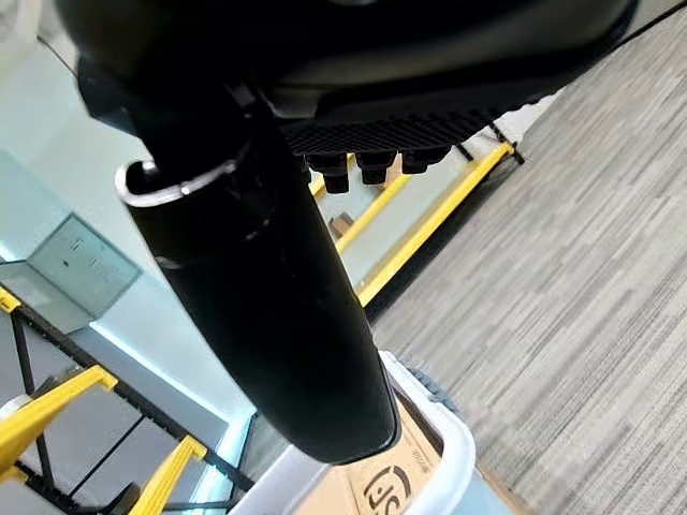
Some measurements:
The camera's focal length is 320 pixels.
Guess how far the surface at x=601, y=344 is from the lens. Report lengths in centimetres. Digits only. 79.2
I'd like the distance from the camera to the surface at x=509, y=201. Report lengths in centimetres. Digits only. 184.3
What's the depth of the surface at x=520, y=413 in this frame in centimetres? Digits only. 83.3
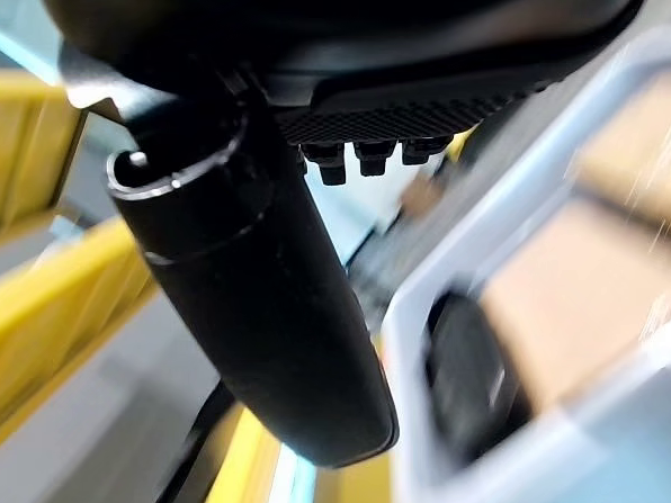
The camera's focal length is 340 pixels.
Guess how far the surface at x=289, y=332 is from the lens. Report lengths in centimetres. Digits only. 6.3
I'd like the distance from the camera to the surface at x=409, y=120. Report lengths in centimetres. Digits only. 6.6
What's the depth of the surface at x=316, y=411 in this frame in centimetres? Digits only. 7.6
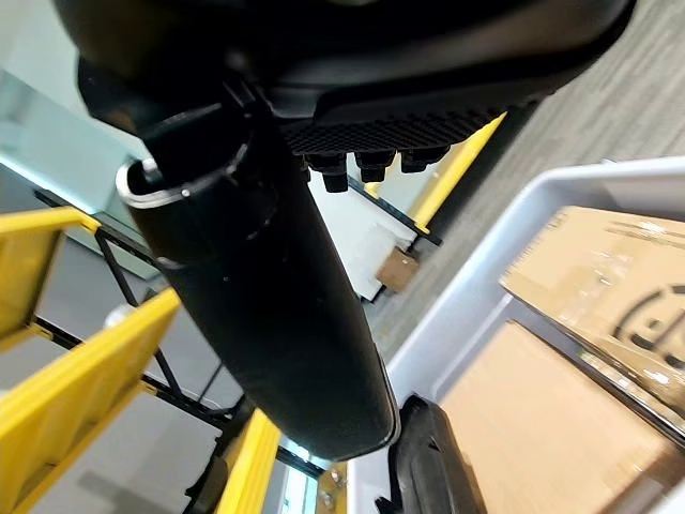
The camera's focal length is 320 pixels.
Guess how far the surface at x=209, y=199 is from the lens. Report lengths in centimetres. Digits only. 5.0
I'd like the distance from the camera to the surface at x=602, y=140. Report lengths in centimetres. Digits only. 113.9
What's the depth of the surface at x=634, y=224 in this frame in centimetres? Digits only. 33.6
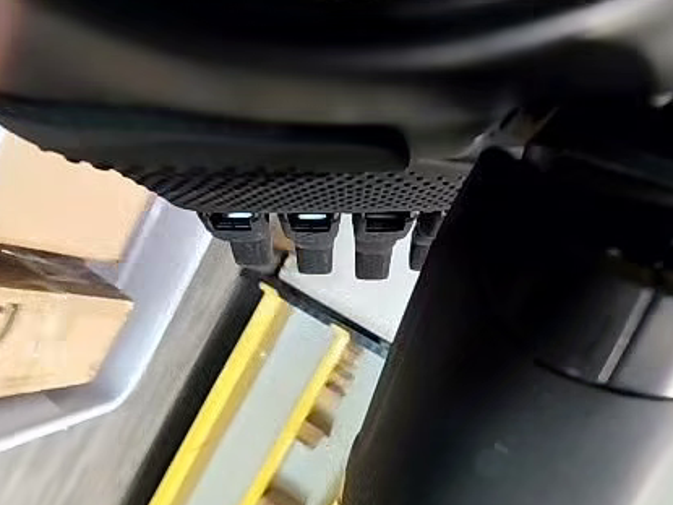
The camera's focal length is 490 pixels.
Guess how far the surface at x=41, y=0 is from the lens. Report lengths in centimetres. Digits only. 5.4
I'd like the distance from the camera to the surface at x=12, y=223. Report lengths in centimetres. Digits only. 49.6
What's the depth of the surface at x=119, y=328 in this frame in centimetres? Digits only. 66.0
